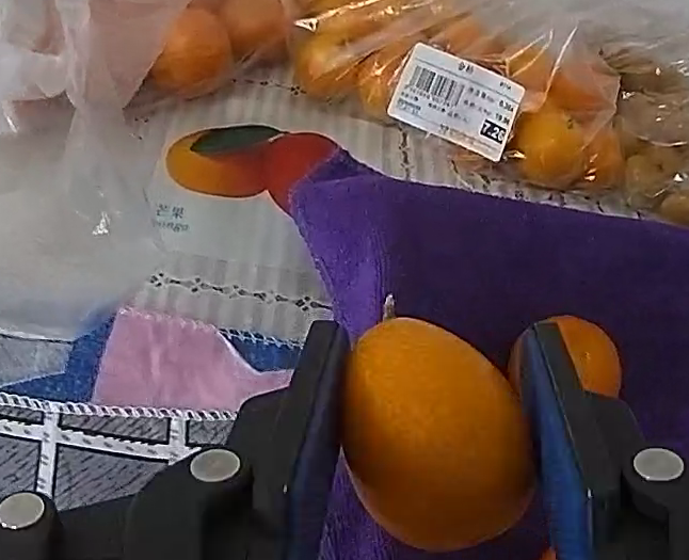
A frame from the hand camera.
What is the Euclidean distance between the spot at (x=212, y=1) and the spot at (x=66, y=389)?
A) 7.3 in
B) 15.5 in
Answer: A
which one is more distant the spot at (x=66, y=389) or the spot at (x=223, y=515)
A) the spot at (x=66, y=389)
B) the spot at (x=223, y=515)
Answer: A
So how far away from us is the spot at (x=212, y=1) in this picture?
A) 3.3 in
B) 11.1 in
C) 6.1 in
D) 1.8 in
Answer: B
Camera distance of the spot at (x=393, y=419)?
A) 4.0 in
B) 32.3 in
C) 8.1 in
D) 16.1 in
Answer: A
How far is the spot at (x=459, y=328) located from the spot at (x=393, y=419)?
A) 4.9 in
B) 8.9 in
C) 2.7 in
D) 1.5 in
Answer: A
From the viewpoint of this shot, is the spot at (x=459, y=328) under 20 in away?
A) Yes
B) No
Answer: A
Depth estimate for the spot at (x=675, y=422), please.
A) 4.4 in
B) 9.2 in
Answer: B
